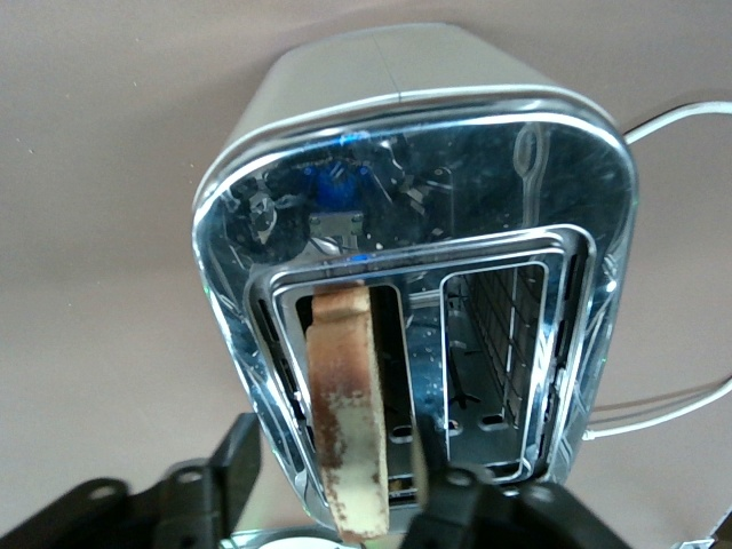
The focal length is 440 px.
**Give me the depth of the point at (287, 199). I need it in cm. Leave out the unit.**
13.1

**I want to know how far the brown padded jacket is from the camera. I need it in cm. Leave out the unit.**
Not visible.

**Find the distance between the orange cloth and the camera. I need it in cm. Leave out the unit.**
Can't see any orange cloth.

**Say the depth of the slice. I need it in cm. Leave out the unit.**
15.5

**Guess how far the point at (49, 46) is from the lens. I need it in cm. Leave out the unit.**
25.9

